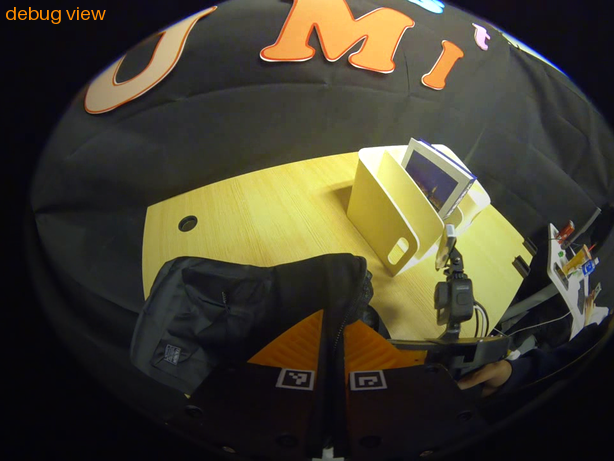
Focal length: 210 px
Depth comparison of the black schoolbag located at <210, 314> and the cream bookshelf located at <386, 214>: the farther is the cream bookshelf.
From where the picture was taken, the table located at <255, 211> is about 52.0cm away.
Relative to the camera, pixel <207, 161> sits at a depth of 49.4cm.
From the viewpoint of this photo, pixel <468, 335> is 30.3cm away.
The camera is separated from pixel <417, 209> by 39.1cm.
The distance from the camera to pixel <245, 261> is 42.5cm.
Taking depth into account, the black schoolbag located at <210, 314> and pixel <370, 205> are 38.4cm apart.
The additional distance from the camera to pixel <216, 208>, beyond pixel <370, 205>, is 11.1cm.
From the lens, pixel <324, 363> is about 7.3cm away.
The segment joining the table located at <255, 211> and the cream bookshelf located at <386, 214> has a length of 32.4cm.
